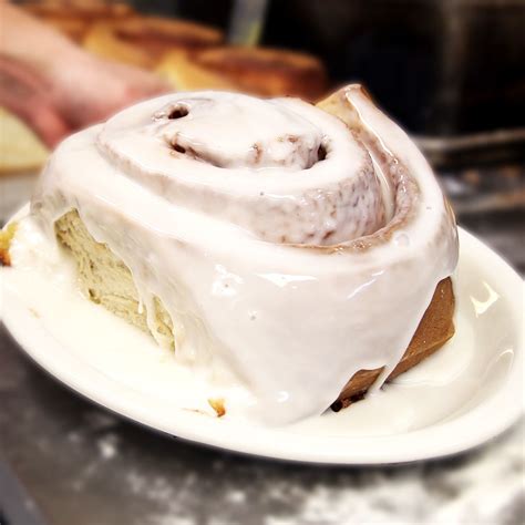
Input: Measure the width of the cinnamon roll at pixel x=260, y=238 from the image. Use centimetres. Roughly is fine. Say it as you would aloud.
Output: fourteen centimetres
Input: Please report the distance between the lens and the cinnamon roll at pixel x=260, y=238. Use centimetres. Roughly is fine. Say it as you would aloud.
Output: forty centimetres
